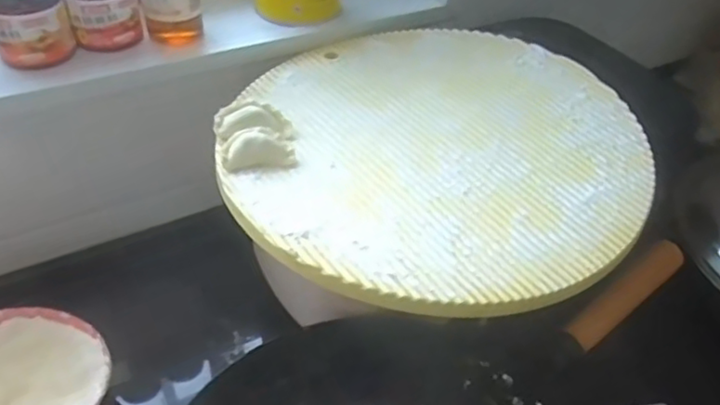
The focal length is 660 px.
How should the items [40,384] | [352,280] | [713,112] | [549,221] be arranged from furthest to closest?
[713,112]
[40,384]
[549,221]
[352,280]

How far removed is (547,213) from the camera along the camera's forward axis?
553mm

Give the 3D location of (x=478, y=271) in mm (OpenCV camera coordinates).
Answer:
(93, 54, 504)

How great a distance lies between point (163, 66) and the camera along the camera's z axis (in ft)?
2.276

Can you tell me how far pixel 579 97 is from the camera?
2.180ft

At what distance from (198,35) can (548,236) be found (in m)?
0.441

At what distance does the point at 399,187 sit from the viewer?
57.5 cm

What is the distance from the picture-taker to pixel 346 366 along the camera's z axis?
0.620 m

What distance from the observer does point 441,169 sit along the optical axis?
1.944 ft

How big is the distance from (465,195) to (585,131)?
0.155m

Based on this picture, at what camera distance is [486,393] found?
58.9 centimetres

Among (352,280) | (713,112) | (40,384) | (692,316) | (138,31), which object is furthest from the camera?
(713,112)

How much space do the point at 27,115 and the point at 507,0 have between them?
59.5cm

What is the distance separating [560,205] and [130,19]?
1.500 ft

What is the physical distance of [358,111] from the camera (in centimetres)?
65.8

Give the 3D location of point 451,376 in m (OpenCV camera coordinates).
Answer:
(0.087, 0.163, 0.607)

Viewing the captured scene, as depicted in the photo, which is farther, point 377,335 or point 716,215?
point 716,215

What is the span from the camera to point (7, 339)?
2.073 feet

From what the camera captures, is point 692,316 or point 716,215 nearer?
point 716,215

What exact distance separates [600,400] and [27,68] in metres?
0.912

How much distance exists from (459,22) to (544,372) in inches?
17.46

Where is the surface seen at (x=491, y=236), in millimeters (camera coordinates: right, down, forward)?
(109, 28, 532)

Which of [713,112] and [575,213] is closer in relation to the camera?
[575,213]
